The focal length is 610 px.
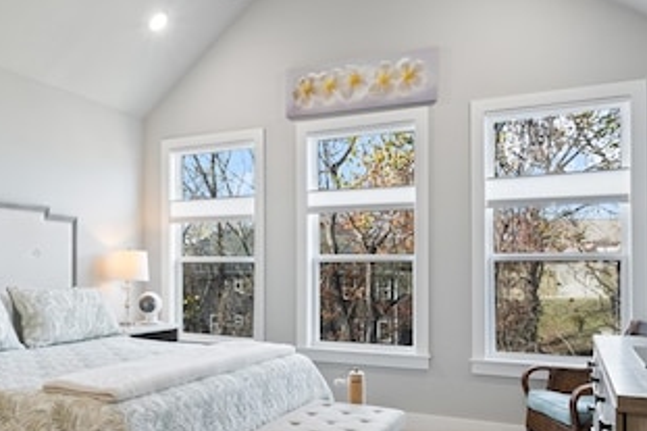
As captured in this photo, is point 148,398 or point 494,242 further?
point 494,242

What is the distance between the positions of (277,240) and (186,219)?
3.42ft

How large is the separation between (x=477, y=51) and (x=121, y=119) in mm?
3069

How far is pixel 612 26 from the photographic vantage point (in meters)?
4.57

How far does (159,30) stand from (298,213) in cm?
190

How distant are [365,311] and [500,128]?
169 centimetres

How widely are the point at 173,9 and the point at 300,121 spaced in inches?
53.8

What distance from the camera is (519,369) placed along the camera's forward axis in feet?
14.8

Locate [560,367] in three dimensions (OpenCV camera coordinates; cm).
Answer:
(150, 101, 423)

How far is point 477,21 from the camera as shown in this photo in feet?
16.0

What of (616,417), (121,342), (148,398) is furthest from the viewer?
(121,342)

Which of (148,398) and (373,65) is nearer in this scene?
(148,398)

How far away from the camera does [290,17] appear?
5.43 meters

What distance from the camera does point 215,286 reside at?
5.65 m

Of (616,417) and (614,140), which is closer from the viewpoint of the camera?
(616,417)

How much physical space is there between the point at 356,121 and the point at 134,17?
1936 mm

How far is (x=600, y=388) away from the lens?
268cm

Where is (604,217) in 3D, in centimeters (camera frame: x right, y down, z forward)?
(184, 5, 457)

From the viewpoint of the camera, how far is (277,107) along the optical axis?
5368 mm

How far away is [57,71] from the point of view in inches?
187

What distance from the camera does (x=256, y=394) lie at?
3018mm

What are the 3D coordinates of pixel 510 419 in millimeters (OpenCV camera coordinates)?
(1297, 1469, 4522)

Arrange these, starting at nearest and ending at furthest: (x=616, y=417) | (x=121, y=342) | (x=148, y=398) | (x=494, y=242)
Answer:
1. (x=616, y=417)
2. (x=148, y=398)
3. (x=121, y=342)
4. (x=494, y=242)
